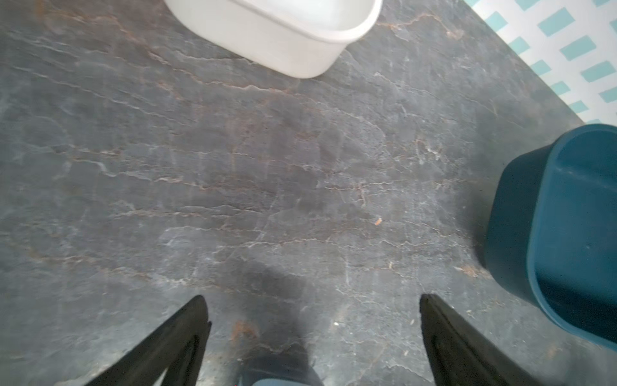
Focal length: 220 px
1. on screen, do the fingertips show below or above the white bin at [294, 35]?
Below
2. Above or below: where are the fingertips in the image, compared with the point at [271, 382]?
Above
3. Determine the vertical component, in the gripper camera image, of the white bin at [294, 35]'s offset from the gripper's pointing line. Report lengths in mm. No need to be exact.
Up by 107 millimetres
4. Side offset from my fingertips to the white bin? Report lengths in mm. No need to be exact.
Left by 11 millimetres
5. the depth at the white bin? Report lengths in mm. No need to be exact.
About 138 millimetres
